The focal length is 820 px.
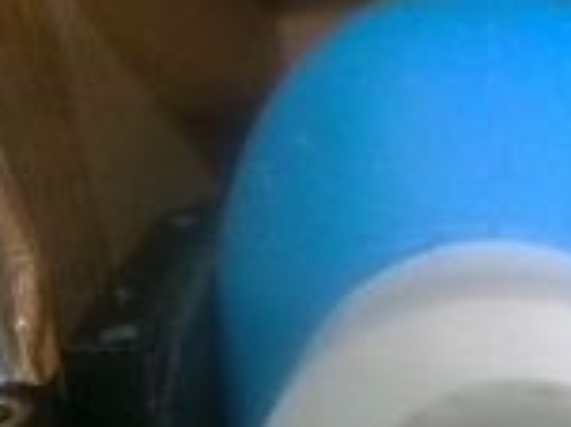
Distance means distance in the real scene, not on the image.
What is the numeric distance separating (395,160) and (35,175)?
4.0 cm

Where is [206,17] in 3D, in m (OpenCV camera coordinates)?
(-0.015, -0.038, 0.160)

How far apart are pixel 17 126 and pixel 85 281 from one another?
0.019 meters

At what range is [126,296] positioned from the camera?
80 millimetres

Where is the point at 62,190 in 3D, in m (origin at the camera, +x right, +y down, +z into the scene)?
(-0.024, -0.003, 0.093)

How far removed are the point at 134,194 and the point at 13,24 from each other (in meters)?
0.022

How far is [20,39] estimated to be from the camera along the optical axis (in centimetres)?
9.1

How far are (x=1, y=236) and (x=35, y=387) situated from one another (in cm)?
1.8

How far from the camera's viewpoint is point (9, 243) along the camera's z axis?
0.277 ft

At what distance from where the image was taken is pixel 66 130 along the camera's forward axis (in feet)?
0.323

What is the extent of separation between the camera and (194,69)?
0.147 metres

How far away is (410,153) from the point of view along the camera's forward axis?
2.86 inches

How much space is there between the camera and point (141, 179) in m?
0.098

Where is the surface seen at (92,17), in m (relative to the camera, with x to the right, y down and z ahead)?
(-0.025, -0.026, 0.111)

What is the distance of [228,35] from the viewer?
17.4cm

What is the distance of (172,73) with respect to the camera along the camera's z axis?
0.137 metres
